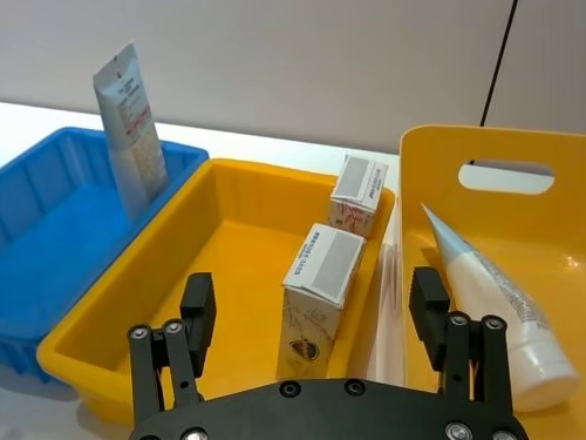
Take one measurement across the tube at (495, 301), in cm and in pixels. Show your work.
Physical size: about 14.0 cm
Edges: (458, 234), (553, 404)
Size in pixels = sqrt((553 - 458)^2 + (404 - 234)^2) = 195 px
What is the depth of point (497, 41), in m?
0.467
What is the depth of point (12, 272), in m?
0.405
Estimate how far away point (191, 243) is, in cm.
40.2
